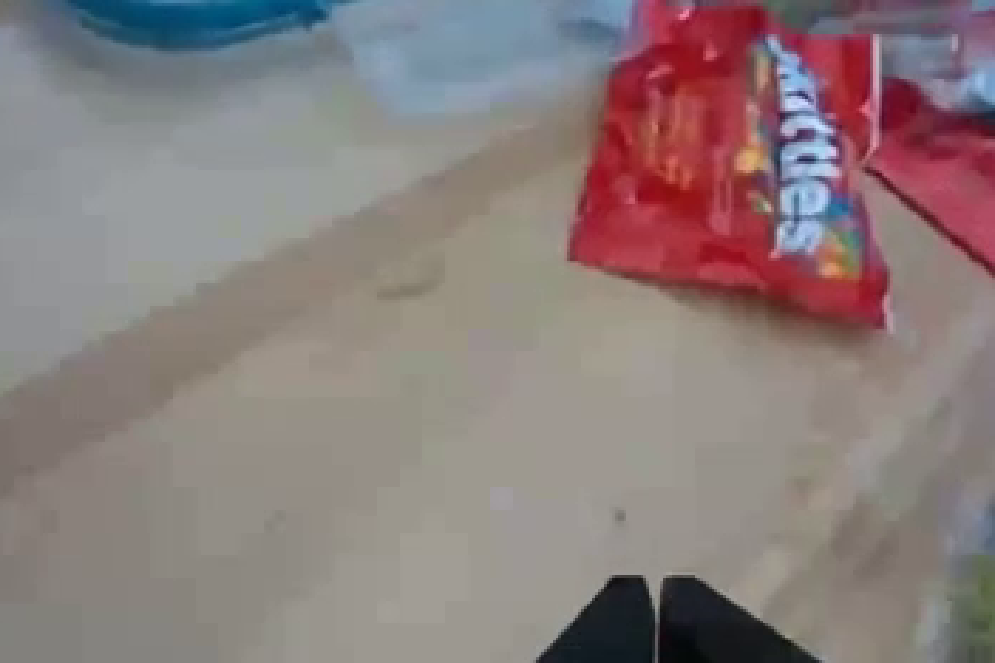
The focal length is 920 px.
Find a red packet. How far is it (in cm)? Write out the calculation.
Position in the image: (721, 202)
Edges: (601, 121), (856, 175)
Span in pixels = √((856 - 601)² + (175 - 121)²) = 261 px
Actual span ≈ 6.2 cm
Distance from the camera = focal length · actual span / span in pixels = 920 · 6.2 / 261 = 21.9 cm
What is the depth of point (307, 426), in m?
0.164
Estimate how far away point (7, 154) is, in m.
0.172
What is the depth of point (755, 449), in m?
0.195
